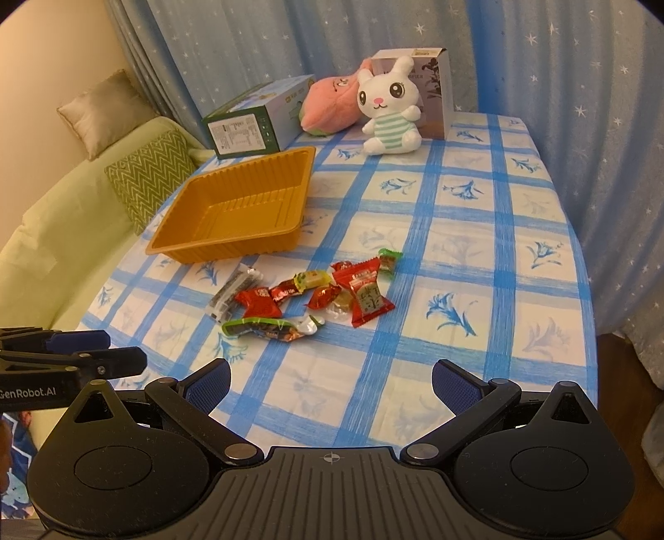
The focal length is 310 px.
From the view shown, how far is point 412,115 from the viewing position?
474 mm

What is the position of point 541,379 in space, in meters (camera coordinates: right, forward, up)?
(0.206, 0.244, -0.090)

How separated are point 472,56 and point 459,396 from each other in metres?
0.779

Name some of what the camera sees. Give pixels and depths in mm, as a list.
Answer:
- brown box [431,87]: 475 mm

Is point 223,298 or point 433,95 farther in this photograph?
point 433,95

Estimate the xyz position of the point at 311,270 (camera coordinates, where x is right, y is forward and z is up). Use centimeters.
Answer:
(-2.6, 38.9, 2.1)

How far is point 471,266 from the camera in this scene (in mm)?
353

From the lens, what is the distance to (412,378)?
0.941ft

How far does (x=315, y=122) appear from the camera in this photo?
59.3 cm

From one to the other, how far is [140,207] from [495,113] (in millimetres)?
1394

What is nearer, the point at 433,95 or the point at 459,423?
the point at 459,423

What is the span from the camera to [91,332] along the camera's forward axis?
184mm

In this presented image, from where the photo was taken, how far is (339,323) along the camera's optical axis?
349 mm

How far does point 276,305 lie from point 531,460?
341mm

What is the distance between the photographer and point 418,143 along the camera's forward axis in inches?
19.17

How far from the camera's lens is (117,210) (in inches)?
46.59

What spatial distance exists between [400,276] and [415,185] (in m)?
0.187

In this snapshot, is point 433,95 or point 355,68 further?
point 355,68
